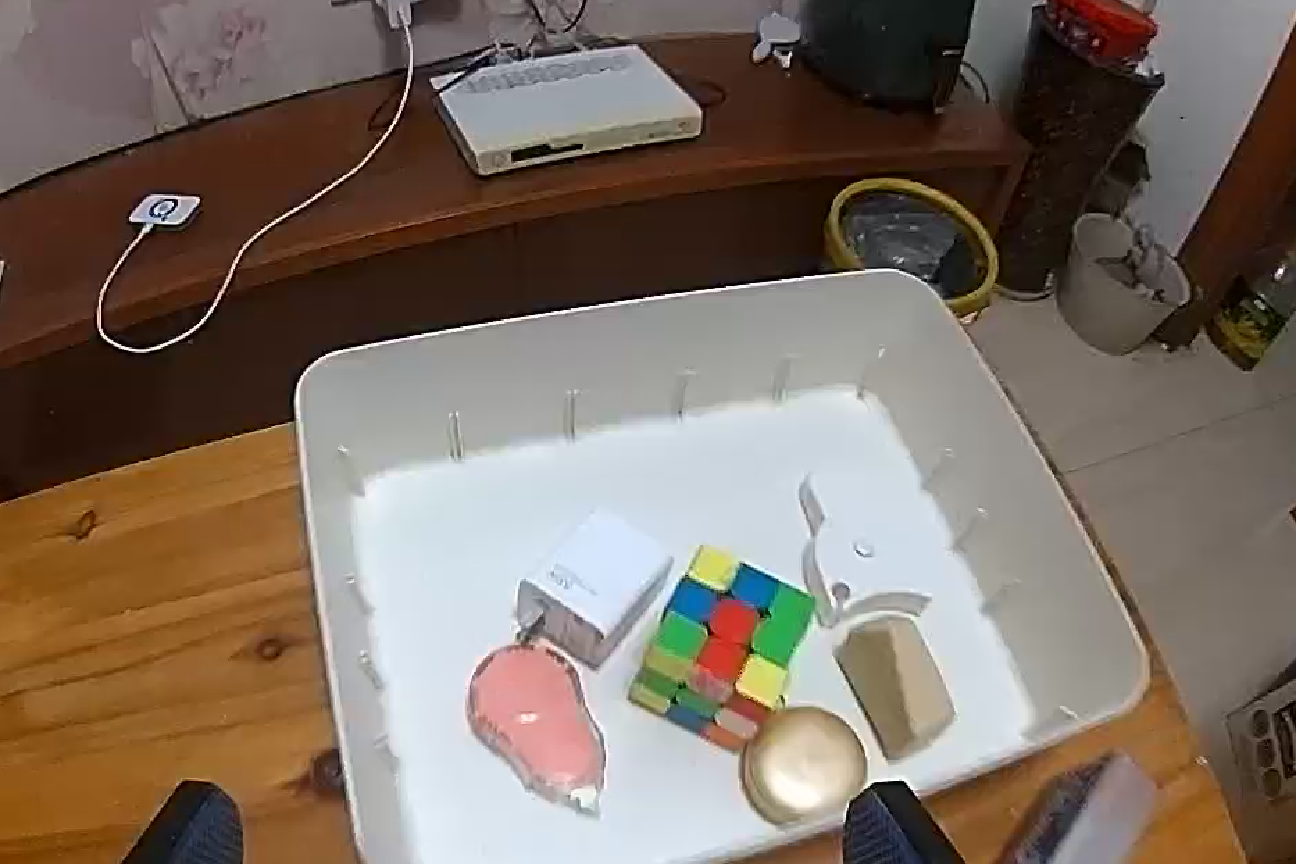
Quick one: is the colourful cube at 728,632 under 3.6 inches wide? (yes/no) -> yes
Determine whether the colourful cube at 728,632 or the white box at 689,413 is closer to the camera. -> Should be the colourful cube.
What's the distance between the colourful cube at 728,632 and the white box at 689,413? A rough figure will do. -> Roughly 6 inches in a straight line.
